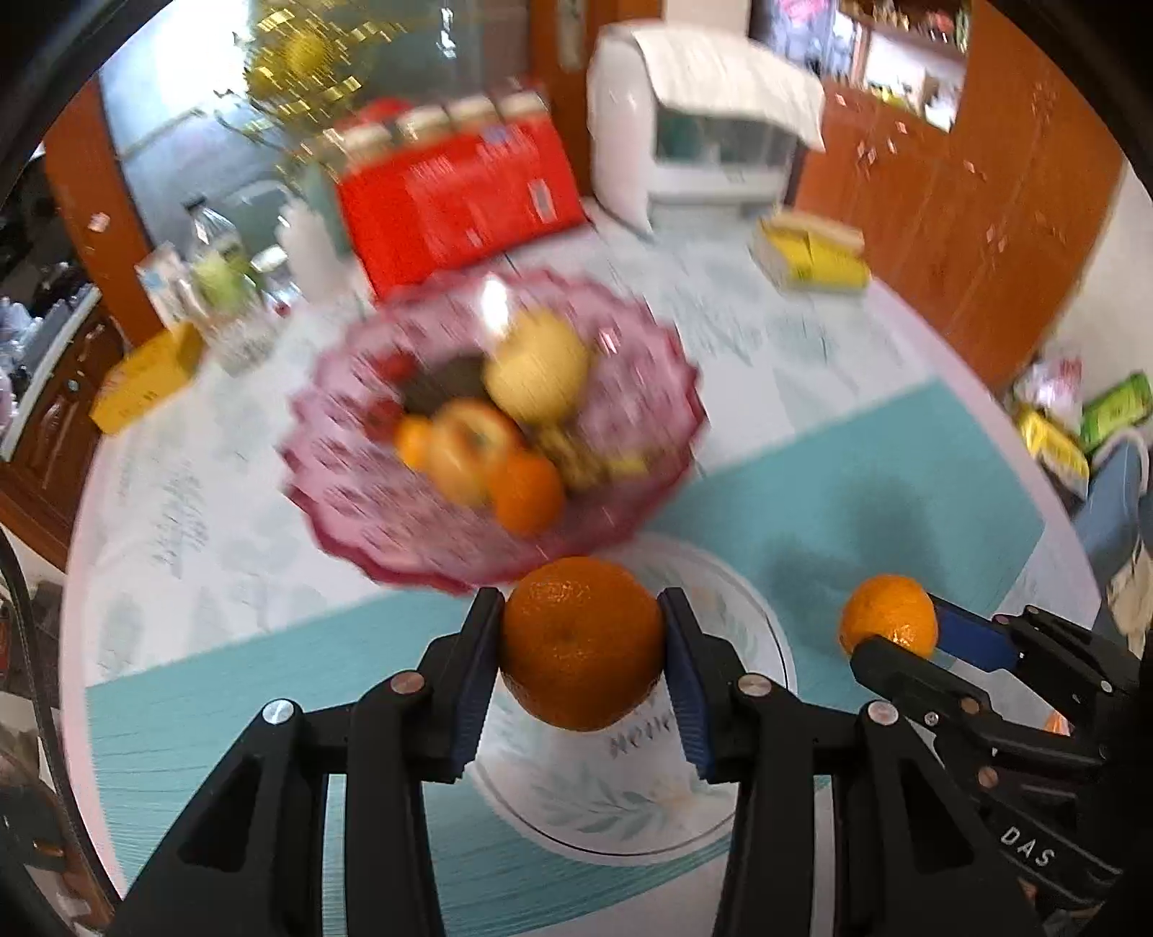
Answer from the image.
**Compute the depth of the white appliance at x=700, y=156 in camera coordinates. (Unit: inches) Round it.**
16

**How far off is the pink scalloped fruit tray at x=635, y=404 from whoever took this picture? (Unit: inches) Round it.**
12

**Distance, the pale yellow round fruit at x=537, y=368 to the large orange at x=581, y=642? (Unit: inches) Round it.**
7

**Which is farther away in this picture, the pale yellow round fruit at x=537, y=368 or the large orange at x=581, y=642?**
pale yellow round fruit

